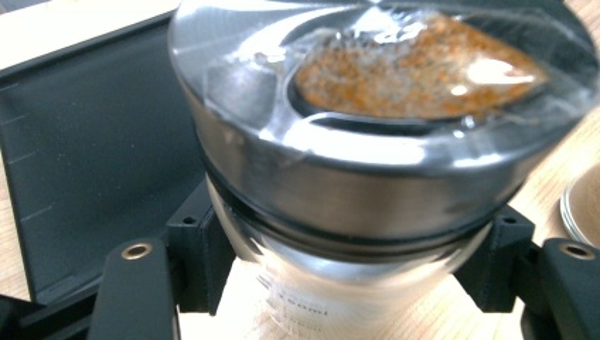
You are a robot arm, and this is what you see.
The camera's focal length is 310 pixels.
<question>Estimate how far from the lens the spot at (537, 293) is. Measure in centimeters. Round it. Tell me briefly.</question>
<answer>About 7 cm.</answer>
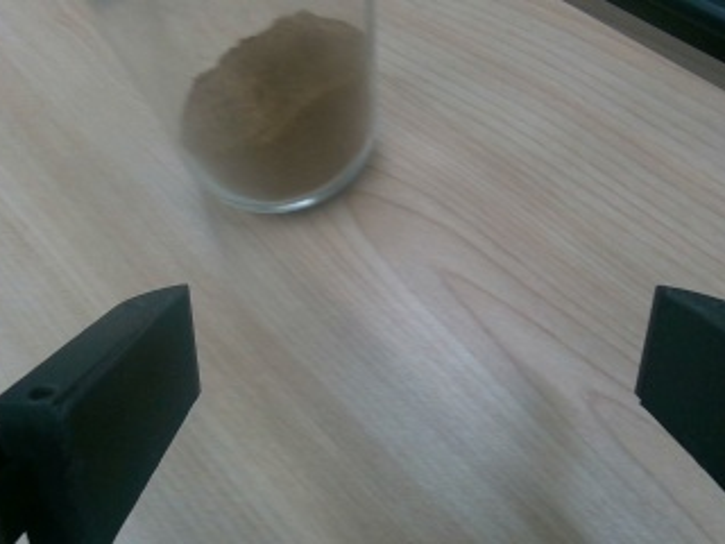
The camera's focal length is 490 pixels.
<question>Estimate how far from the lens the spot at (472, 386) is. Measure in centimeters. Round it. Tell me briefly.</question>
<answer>About 11 cm.</answer>
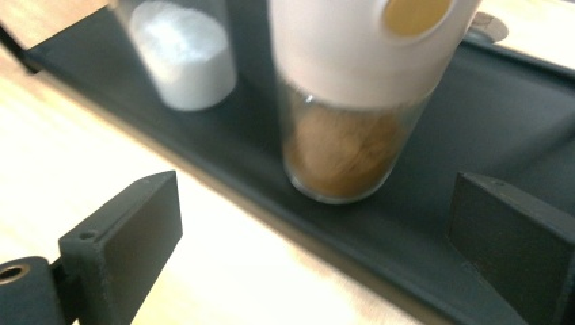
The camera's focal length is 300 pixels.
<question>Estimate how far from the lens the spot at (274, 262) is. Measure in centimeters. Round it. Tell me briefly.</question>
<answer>About 13 cm.</answer>
